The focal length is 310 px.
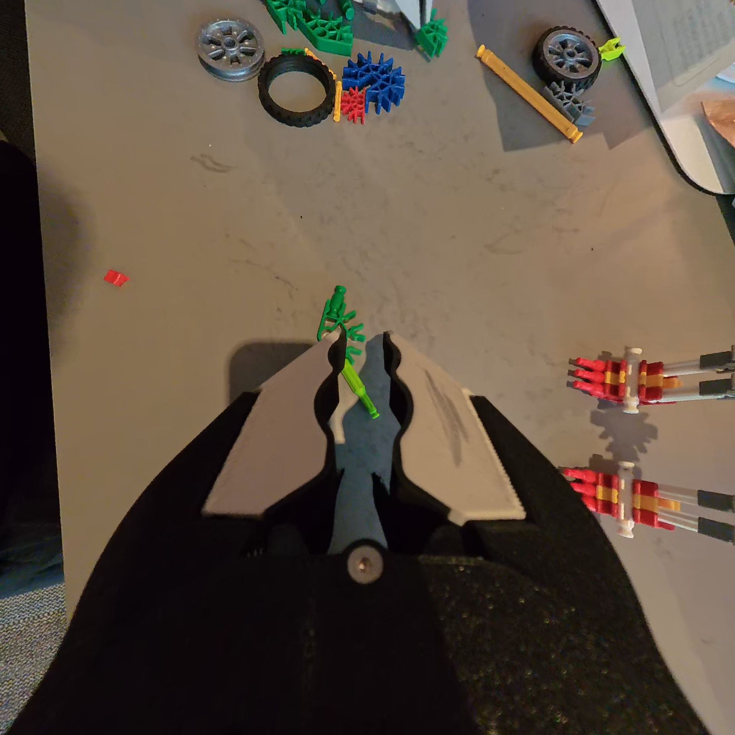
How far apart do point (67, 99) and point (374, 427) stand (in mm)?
245

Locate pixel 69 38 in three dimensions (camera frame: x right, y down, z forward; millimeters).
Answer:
(-170, -188, 176)

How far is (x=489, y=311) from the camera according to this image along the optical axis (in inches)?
6.76

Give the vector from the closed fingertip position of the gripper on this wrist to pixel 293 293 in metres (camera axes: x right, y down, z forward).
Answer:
(-0.040, -0.025, 0.011)

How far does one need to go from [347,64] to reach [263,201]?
0.356 feet

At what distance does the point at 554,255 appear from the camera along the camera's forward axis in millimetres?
182

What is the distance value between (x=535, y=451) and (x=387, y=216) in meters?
0.15

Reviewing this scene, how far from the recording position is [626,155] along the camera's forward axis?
20.0 cm

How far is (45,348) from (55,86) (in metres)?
0.14

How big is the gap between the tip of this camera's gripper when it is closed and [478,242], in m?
0.09

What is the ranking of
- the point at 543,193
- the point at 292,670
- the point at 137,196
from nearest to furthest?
the point at 292,670 < the point at 137,196 < the point at 543,193

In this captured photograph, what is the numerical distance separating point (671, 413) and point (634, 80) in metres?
0.23

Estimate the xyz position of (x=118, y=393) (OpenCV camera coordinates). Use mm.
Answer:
(-118, 12, 146)

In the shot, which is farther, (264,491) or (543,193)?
(543,193)

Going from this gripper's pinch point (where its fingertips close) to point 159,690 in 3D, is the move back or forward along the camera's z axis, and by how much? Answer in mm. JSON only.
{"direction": "back", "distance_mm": 114}

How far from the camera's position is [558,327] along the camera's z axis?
6.84 inches

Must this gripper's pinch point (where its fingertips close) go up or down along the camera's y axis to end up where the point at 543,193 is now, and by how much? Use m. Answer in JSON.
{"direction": "up", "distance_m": 0.091}

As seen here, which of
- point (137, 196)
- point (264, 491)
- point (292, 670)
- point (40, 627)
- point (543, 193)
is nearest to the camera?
point (292, 670)

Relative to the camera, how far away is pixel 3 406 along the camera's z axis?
17.0 cm

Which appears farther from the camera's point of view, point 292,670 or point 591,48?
point 591,48

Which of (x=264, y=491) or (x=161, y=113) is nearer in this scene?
(x=264, y=491)

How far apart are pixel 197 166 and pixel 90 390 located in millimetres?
130

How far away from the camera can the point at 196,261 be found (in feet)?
0.53

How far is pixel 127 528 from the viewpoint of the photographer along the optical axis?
0.06 meters

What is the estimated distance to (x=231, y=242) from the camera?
164 mm

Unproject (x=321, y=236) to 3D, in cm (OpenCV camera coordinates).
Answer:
(-2.5, -7.2, 17.0)

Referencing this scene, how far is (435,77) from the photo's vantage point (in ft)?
0.65
